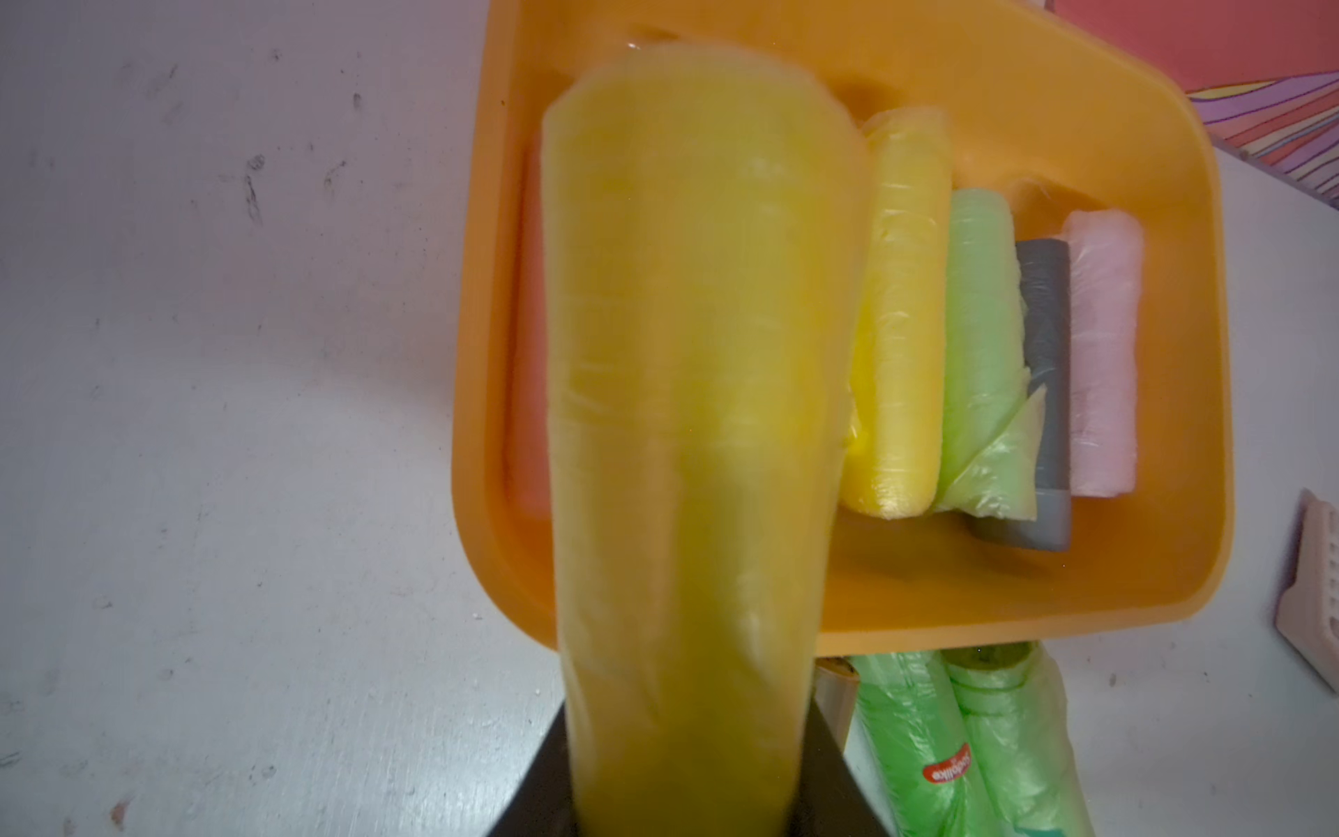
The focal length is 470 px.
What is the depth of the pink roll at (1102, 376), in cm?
23.3
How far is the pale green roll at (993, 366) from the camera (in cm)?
20.6
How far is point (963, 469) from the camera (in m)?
0.208
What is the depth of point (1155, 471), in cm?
24.6
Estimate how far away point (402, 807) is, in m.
0.174
